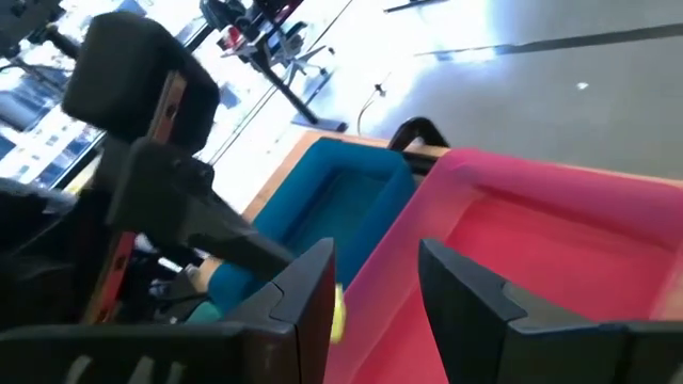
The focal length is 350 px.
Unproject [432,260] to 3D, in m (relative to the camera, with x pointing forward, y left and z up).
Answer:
(0.091, -0.022, -0.018)

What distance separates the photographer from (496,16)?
2.193m

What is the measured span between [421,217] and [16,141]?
313.2 cm

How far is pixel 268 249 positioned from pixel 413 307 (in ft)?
0.804

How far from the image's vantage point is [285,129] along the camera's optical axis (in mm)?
2955

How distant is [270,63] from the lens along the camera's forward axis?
2942 mm

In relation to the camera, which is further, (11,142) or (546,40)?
(11,142)

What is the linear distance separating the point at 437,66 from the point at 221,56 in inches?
68.43

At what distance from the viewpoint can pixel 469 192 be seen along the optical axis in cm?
36.3

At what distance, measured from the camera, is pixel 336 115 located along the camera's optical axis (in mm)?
2657

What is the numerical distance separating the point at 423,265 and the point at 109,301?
12.4 centimetres

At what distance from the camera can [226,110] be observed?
3.290 meters

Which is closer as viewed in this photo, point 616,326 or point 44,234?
point 616,326

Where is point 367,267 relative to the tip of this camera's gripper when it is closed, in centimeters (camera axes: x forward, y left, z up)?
(20.4, -0.7, -4.9)

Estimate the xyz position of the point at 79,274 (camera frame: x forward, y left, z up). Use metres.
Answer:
(0.128, 0.101, -0.031)

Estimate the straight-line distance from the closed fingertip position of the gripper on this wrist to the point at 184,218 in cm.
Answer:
7.0

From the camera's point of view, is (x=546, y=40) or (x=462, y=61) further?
(x=462, y=61)

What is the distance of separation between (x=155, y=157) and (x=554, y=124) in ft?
5.387

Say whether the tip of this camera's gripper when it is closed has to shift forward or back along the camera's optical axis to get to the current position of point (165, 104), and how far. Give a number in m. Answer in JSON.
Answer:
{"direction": "forward", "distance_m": 0.020}

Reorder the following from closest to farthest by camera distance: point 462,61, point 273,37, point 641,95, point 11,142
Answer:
point 641,95, point 462,61, point 11,142, point 273,37

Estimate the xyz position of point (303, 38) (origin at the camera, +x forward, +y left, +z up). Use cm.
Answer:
(325.4, 42.4, 145.3)

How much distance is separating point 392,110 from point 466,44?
0.630 m

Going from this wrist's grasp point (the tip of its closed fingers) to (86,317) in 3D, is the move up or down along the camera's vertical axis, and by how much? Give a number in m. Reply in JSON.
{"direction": "down", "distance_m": 0.029}

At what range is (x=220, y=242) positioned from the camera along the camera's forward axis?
0.403ft

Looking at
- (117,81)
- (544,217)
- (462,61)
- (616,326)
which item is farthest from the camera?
(462,61)

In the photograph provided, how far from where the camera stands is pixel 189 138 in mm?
158

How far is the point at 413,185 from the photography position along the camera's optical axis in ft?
1.271
